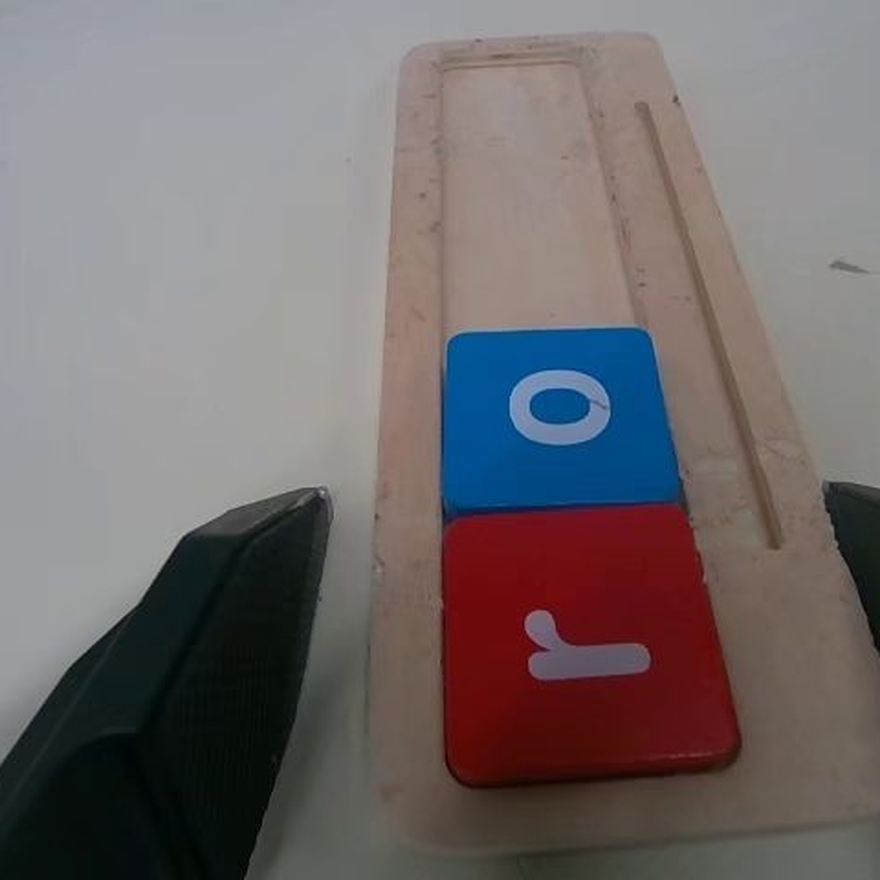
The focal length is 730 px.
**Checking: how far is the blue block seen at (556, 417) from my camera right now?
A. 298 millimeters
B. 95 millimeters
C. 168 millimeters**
B

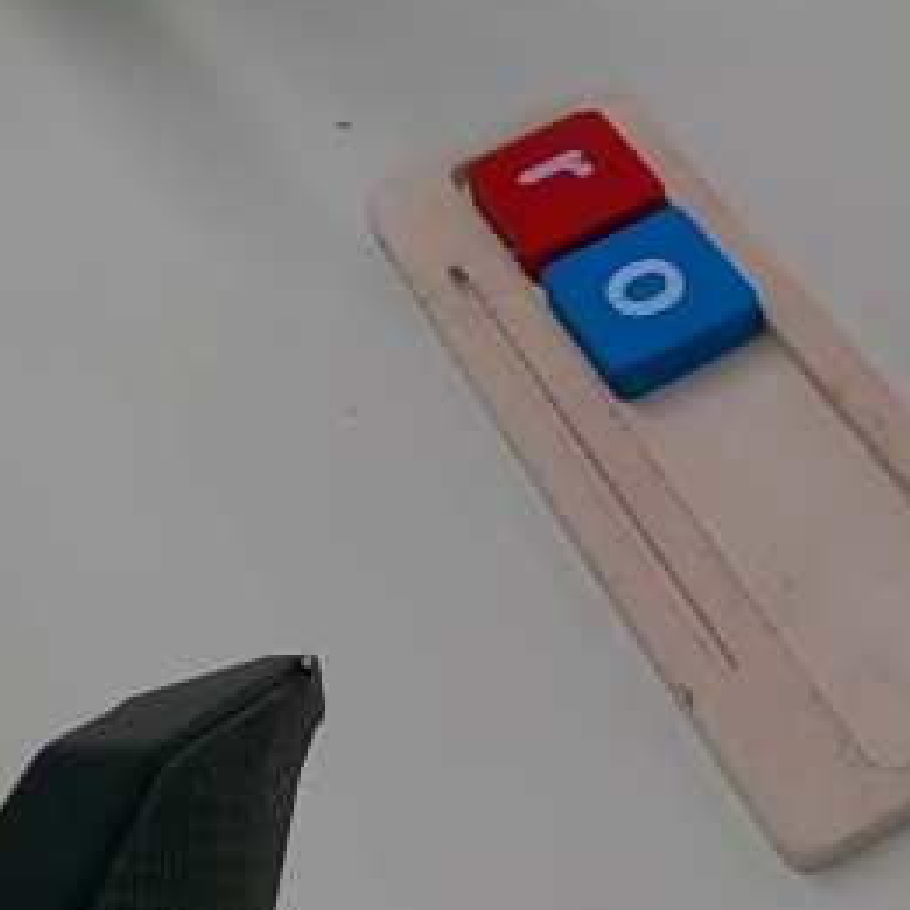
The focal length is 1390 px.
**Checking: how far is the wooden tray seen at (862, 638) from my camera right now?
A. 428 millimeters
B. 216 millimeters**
B

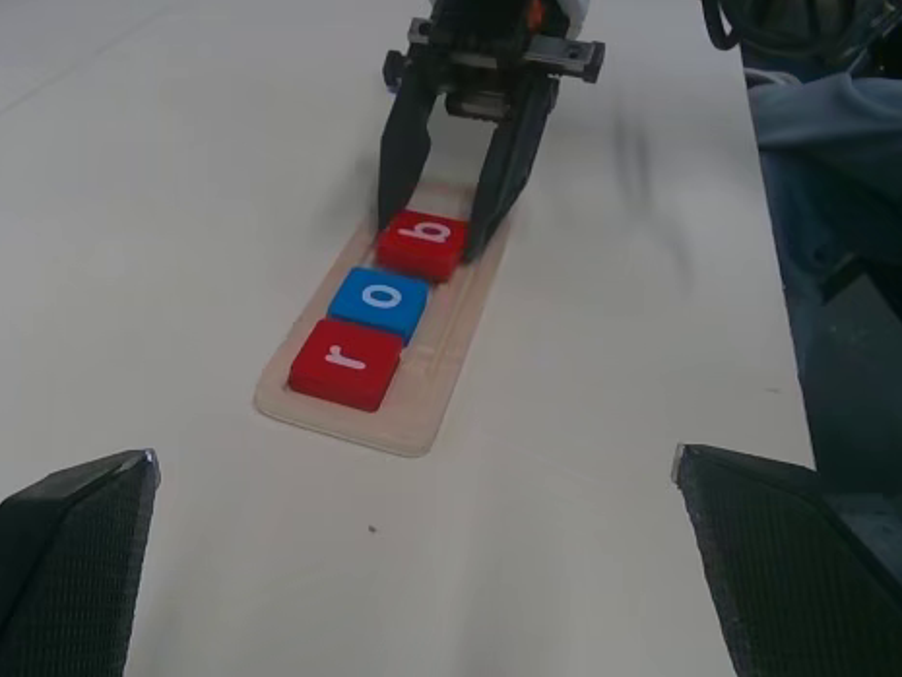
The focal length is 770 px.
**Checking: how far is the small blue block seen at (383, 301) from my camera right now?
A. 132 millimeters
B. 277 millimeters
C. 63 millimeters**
B

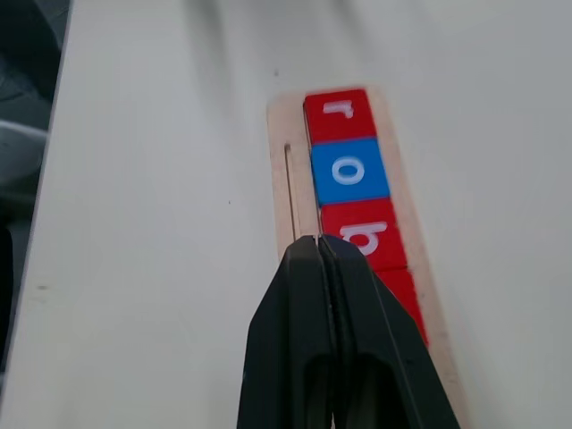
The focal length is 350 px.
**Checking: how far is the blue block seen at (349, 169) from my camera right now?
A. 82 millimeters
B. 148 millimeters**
B

